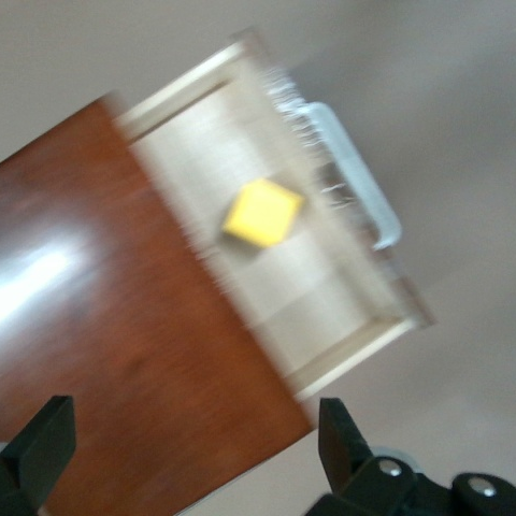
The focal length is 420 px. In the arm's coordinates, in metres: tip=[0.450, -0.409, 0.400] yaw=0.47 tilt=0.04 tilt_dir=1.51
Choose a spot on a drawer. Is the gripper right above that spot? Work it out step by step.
Drawer: at (184, 131)
Spot straight below the gripper: (206, 323)
Gap right in the picture ≈ -0.026 m
Gap up in the picture ≈ 0.203 m
Picture right, in the arm's axes = (cos(yaw), sin(yaw)) = (cos(0.47), sin(0.47)) = (0.892, 0.453)
Picture up, in the arm's axes = (-sin(yaw), cos(yaw)) = (-0.453, 0.892)
Move = gap right * picture right + gap up * picture up = -0.026 * (0.892, 0.453) + 0.203 * (-0.453, 0.892) = (-0.115, 0.169) m
Goal = tip + move = (0.450, -0.409) + (-0.115, 0.169) = (0.335, -0.240) m
Length of the move = sqrt((-0.115)^2 + 0.169^2) = 0.204 m
Lined up (within 0.02 m)? 0.204 >= 0.02, so no
